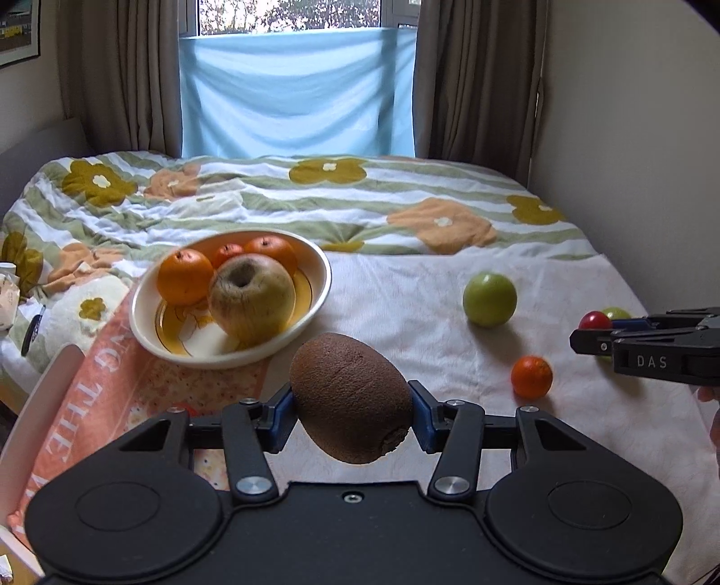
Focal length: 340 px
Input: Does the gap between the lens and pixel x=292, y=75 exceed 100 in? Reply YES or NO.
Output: NO
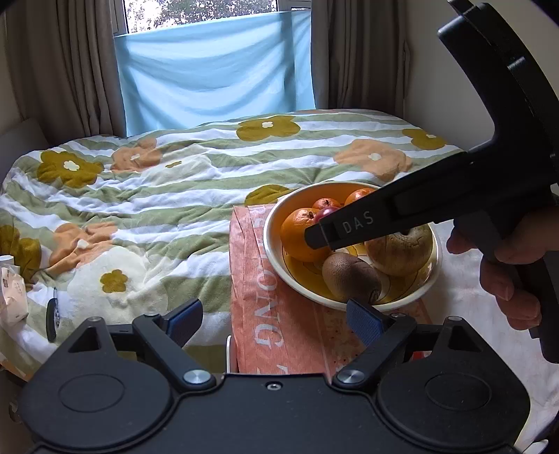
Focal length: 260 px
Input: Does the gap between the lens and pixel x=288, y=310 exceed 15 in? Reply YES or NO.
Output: NO
